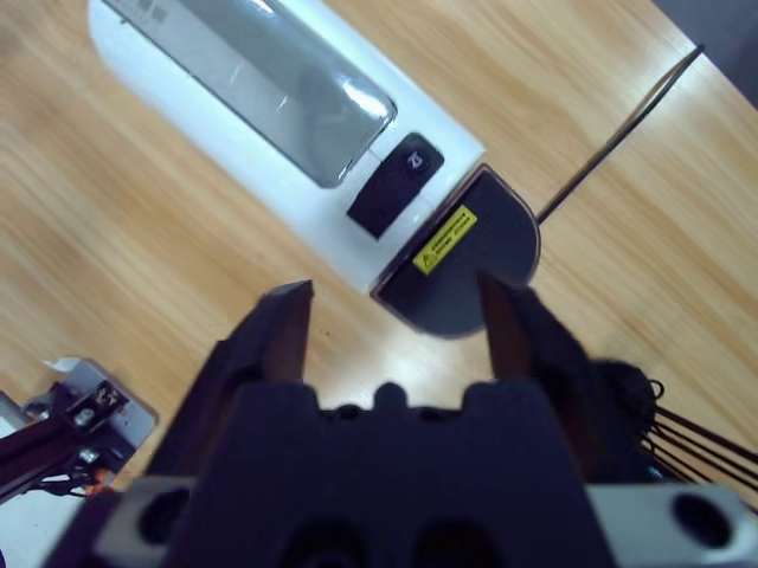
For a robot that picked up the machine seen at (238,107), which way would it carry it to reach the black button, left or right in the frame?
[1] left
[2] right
2
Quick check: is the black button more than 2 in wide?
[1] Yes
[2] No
2
